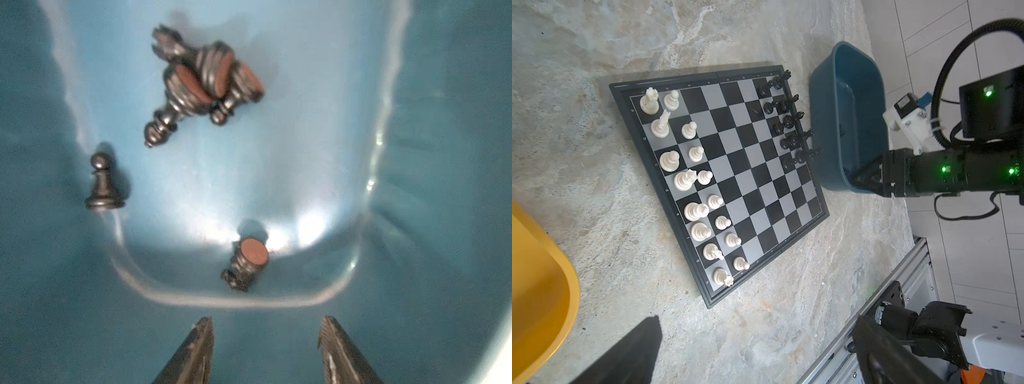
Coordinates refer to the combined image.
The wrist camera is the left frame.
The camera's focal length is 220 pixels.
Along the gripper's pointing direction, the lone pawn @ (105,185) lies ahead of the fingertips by 0.044 m.
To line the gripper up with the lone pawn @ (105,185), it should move 0.082 m to the left and 0.047 m up.
